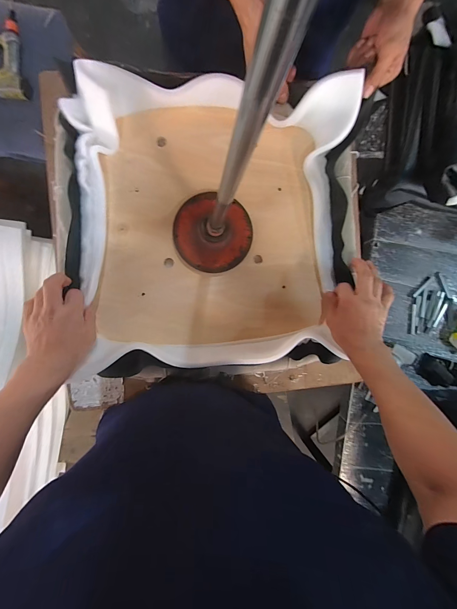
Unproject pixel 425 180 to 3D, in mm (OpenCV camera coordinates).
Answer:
(521, -329, 734)

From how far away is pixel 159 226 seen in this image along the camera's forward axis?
50.9cm

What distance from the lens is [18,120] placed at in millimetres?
866

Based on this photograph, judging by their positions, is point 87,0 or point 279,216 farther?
point 87,0

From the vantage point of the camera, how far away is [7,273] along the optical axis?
886 mm

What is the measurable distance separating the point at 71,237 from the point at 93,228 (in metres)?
0.040

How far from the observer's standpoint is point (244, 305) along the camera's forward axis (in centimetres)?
53.3

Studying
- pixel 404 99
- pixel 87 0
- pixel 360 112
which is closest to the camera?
pixel 360 112

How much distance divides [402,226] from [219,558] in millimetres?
1019

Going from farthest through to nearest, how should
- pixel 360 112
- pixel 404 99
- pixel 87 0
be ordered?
pixel 87 0 > pixel 404 99 > pixel 360 112

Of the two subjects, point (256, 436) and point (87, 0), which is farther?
point (87, 0)

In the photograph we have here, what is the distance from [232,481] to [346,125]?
65.4 centimetres

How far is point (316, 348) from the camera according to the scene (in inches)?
20.20

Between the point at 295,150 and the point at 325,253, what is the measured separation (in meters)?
0.214

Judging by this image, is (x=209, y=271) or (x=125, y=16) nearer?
(x=209, y=271)

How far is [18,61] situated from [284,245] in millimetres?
957

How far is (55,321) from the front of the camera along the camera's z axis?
0.409 m

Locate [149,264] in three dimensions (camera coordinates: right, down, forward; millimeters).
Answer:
(-146, -74, 514)

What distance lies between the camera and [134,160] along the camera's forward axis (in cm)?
50.8

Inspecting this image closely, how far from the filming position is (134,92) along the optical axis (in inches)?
18.11

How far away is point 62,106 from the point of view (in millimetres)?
428

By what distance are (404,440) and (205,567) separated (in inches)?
14.04

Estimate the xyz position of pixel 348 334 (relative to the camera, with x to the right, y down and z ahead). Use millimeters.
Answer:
(203, 51, 468)
